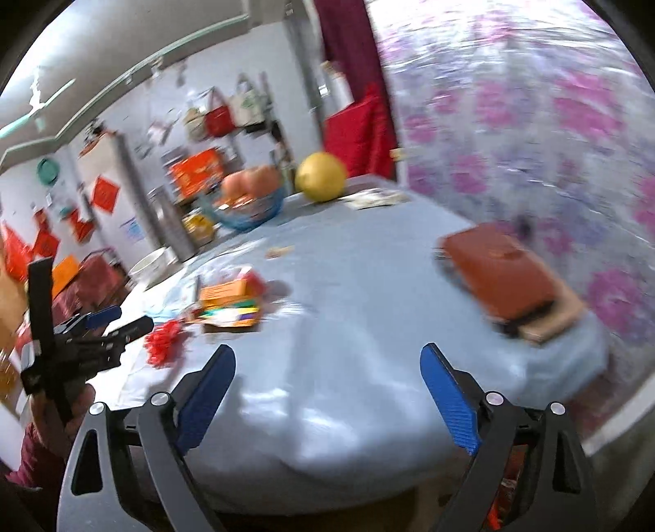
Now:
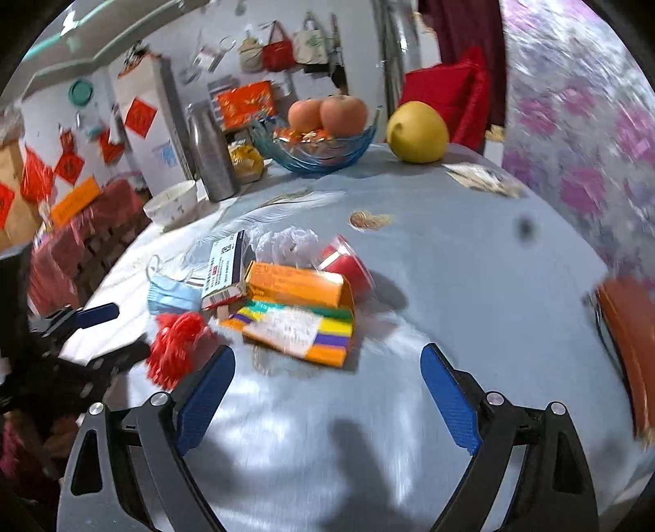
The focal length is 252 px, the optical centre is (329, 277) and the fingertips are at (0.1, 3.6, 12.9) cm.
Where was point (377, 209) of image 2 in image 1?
[285, 244]
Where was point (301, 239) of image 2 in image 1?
[232, 270]
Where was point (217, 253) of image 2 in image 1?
[185, 289]
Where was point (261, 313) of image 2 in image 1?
[211, 315]
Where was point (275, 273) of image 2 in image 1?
[213, 289]
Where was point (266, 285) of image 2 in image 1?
[209, 296]
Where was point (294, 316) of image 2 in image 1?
[228, 311]
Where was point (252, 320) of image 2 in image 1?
[206, 318]
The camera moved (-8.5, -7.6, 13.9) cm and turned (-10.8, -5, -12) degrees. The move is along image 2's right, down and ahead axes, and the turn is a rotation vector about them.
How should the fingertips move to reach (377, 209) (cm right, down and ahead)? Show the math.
Match in image 1: (285, 244)
Lens distortion: small
Corrected for the turn = (285, 244) rotated by (10.8, 5, 12) degrees = (319, 188)
Disparity in x = 319 − 377 = -58 px
Pixels from centre = 319 − 329 = -10 px
Depth = (focal length × move right − pixels from centre × move ahead) / disparity = (252 × (-8.5) − (-10) × 13.9) / (-58) = (-2142 − (-139)) / (-58) = -2003 / (-58) = 34.5 cm
Right of the camera ≈ 6.8 cm
Down from the camera ≈ -9.6 cm
Offset = (right, down, depth) − fingertips = (6.8, -9.6, 34.5) − (0.1, 3.6, 12.9) = (6.7, -13.2, 21.6) cm
Is that point where the fingertips would close? no
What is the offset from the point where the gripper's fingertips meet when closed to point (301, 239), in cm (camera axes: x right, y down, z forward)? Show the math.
Match in image 1: (232, 270)
Lens distortion: too large to triangulate
Depth by eye ≈ 23.9 cm
Right of the camera = (x − centre x) × depth / focal length = (301 − 329) × 23.9 / 252 = -2.7 cm
Down from the camera = (y − centre y) × depth / focal length = (239 − 277) × 23.9 / 252 = -3.6 cm
Offset = (right, down, depth) − fingertips = (-2.7, -3.6, 23.9) − (0.1, 3.6, 12.9) = (-2.8, -7.2, 11.0) cm
Is that point where the fingertips would close? no
